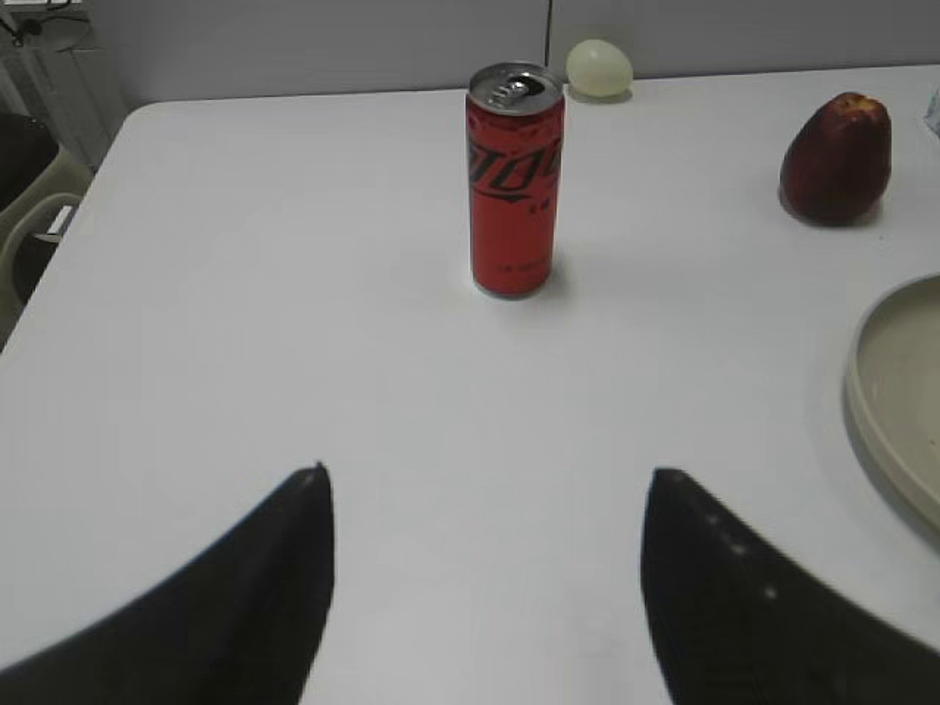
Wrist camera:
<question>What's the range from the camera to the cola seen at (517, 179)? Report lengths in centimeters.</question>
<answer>Somewhere near 39.9 cm.</answer>
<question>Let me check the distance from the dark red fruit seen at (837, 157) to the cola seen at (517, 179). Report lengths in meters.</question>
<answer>Looks like 0.235 m.</answer>
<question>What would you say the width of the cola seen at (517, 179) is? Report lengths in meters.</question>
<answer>My estimate is 0.051 m.</answer>
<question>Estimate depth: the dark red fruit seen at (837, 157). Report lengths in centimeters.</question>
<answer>I'd say 48.3 cm.</answer>
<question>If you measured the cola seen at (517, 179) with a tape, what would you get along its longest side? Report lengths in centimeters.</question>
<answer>About 14.5 cm.</answer>
